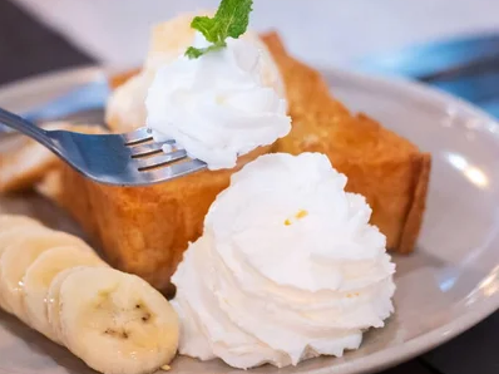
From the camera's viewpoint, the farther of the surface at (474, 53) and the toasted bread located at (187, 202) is the surface at (474, 53).
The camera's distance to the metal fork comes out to 405 millimetres.
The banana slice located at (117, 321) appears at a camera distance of 373 millimetres.
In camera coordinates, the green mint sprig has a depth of 399 millimetres.
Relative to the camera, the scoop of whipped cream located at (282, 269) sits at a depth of 370 millimetres.
